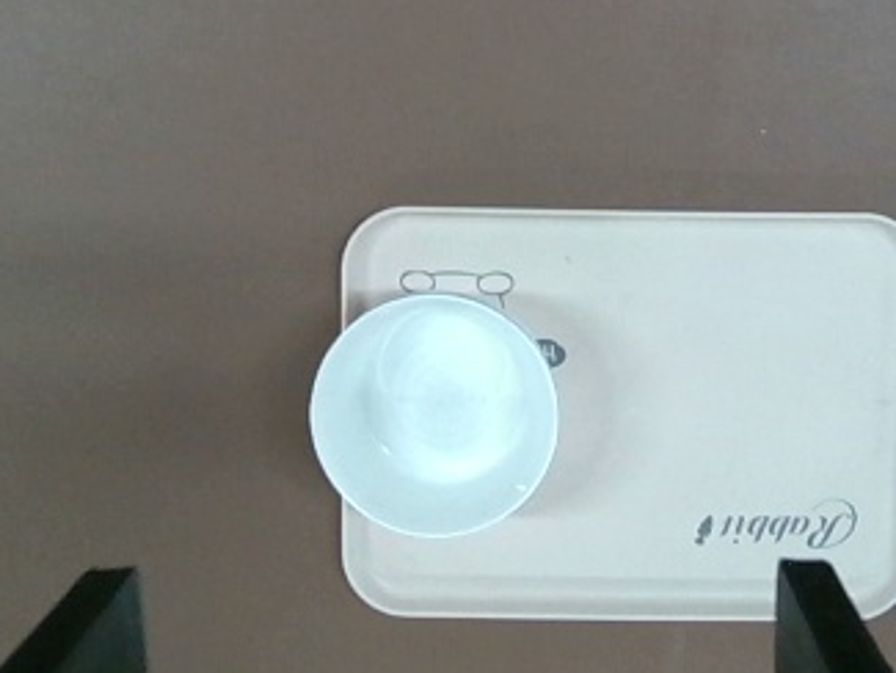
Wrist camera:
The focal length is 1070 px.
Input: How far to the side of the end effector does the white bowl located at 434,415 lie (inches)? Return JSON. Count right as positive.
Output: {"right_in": -1.6}
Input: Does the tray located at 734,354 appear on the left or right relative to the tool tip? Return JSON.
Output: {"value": "right"}
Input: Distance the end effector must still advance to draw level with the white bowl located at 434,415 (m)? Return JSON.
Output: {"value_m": 0.382}
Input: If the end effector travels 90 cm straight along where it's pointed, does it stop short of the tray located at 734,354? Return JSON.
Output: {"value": false}
